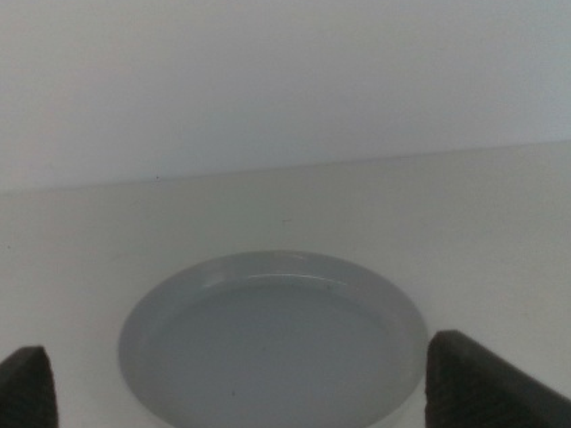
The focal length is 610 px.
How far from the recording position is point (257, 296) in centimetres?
43.7

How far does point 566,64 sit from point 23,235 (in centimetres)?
55.3

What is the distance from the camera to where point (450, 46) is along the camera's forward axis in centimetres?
61.8

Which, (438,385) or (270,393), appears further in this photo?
(270,393)

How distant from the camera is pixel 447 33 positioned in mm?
612

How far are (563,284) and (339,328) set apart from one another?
0.17 metres

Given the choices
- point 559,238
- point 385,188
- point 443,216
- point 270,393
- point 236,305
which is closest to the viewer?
point 270,393

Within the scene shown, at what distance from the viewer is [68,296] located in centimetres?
44.6

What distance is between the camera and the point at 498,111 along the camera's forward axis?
657 millimetres

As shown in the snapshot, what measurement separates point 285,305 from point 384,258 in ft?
0.33

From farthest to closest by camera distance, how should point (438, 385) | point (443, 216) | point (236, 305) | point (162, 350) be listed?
point (443, 216) > point (236, 305) > point (162, 350) > point (438, 385)

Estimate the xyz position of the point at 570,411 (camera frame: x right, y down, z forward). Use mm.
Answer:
(39, 27, 88)

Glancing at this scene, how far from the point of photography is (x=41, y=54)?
1.842 ft

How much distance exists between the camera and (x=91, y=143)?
1.993 ft

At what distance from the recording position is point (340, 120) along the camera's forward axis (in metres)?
0.64

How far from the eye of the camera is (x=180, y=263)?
19.11 inches

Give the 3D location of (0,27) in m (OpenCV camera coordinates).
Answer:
(-0.260, -0.171, 0.545)

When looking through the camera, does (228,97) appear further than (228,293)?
Yes

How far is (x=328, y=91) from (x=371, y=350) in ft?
1.04

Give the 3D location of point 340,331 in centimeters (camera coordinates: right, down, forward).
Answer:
(3.6, 7.6, 39.9)

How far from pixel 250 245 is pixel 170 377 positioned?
17.0 centimetres

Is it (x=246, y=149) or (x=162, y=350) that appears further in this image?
(x=246, y=149)

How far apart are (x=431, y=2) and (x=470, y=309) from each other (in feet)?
1.04
